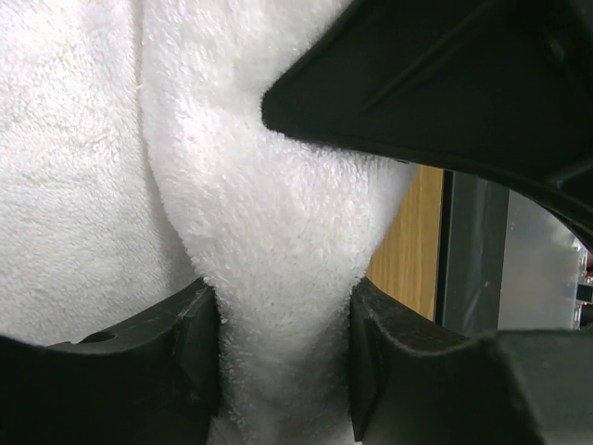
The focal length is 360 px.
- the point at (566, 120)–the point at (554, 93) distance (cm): 0.7
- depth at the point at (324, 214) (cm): 10.8
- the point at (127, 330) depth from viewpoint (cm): 7.9
